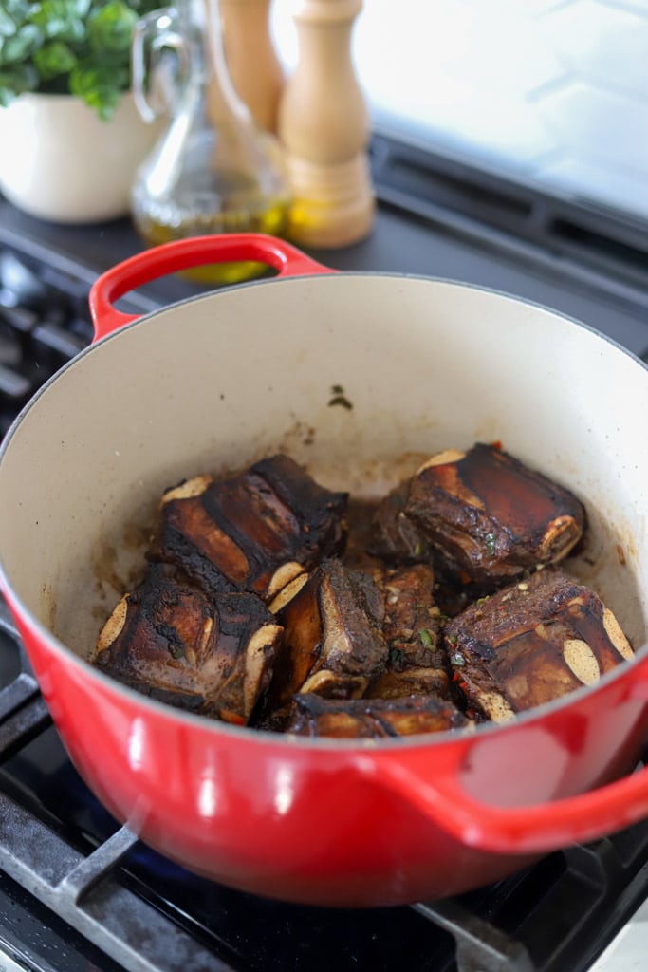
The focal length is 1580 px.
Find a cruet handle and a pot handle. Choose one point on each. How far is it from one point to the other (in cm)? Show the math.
Cruet handle: pixel (158, 63), depth ~ 92.5 cm
Pot handle: pixel (190, 260), depth ~ 80.7 cm
Difference across the image ~ 13.6 cm
Depth difference = 92.5 - 80.7 = 11.8 cm
Straight-line distance = sqrt(difference across the image**2 + depth difference**2) = sqrt(13.6**2 + 11.8**2) = 18.0 cm
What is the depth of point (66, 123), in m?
0.929
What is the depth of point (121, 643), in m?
0.715
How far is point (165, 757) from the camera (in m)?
0.600
